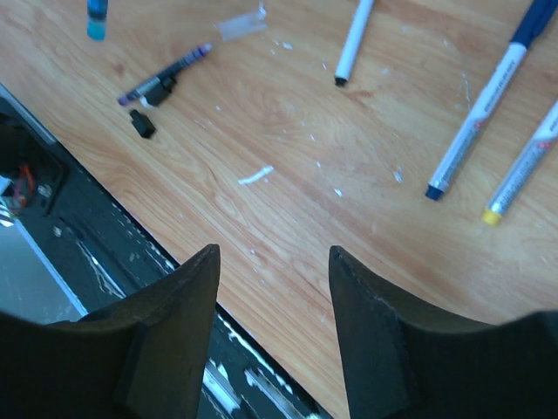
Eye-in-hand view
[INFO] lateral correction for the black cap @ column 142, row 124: Left
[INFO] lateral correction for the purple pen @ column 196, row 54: Left
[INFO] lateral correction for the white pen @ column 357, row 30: Right
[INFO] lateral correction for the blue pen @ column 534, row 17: Right
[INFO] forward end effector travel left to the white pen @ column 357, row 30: 17 centimeters
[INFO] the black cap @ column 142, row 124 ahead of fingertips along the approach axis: 19 centimeters
